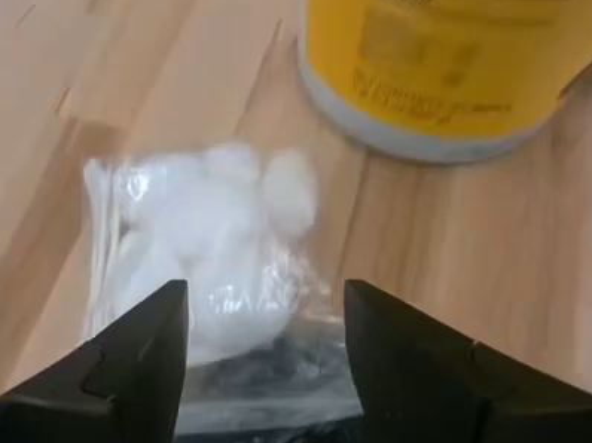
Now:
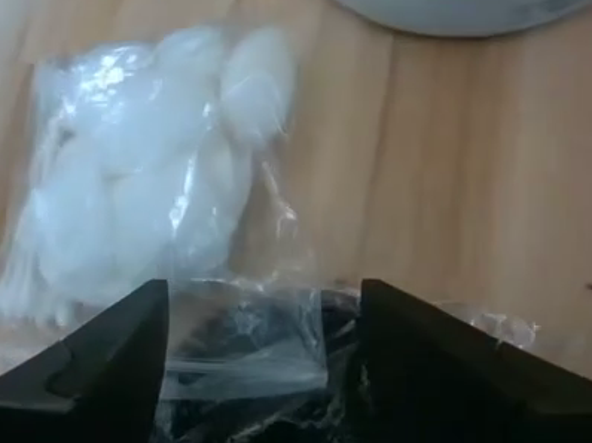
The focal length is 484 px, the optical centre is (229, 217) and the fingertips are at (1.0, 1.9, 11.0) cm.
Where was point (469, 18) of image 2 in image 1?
[421, 151]
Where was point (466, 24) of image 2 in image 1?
[419, 154]
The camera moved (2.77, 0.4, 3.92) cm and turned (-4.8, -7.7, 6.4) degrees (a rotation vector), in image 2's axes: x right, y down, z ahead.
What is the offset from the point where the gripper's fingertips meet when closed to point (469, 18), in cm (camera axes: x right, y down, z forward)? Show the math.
In image 1: (421, 151)
Lens distortion: small
Corrected for the turn = (421, 151) rotated by (4.8, 7.7, -6.4) degrees = (493, 77)
Shift in y = 77 − 18 = 59 px
Pixels from centre = 77 − 217 = -140 px
Depth = (focal length × move down − pixels from centre × move ahead) ÷ shift = (484 × 0.4 − (-140) × 3.92) ÷ 59 = (193.6 − (-548.8)) ÷ 59 = 742.4 ÷ 59 = 12.6 cm
Right of the camera = (x − centre x) × depth ÷ focal length = (469 − 229) × 12.6 ÷ 484 = 6.2 cm
Down from the camera = (y − centre y) × depth ÷ focal length = (18 − 217) × 12.6 ÷ 484 = -5.2 cm
Offset = (right, down, depth) − fingertips = (6.2, -5.2, 12.6) − (1.0, 1.9, 11.0) = (5.2, -7.1, 1.6) cm
Is that point where the fingertips would close? no
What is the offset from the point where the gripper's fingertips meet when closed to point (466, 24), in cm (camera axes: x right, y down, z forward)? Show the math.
In image 1: (419, 154)
Lens distortion: small
Corrected for the turn = (419, 154) rotated by (4.8, 7.7, -6.4) degrees = (491, 80)
Shift in y = 80 − 24 = 56 px
Pixels from centre = 80 − 217 = -137 px
Depth = (focal length × move down − pixels from centre × move ahead) ÷ shift = (484 × 0.4 − (-137) × 3.92) ÷ 56 = (193.6 − (-537.04)) ÷ 56 = 730.64 ÷ 56 = 13.0 cm
Right of the camera = (x − centre x) × depth ÷ focal length = (466 − 229) × 13.0 ÷ 484 = 6.4 cm
Down from the camera = (y − centre y) × depth ÷ focal length = (24 − 217) × 13.0 ÷ 484 = -5.2 cm
Offset = (right, down, depth) − fingertips = (6.4, -5.2, 13.0) − (1.0, 1.9, 11.0) = (5.4, -7.1, 2.0) cm
Is that point where the fingertips would close? no
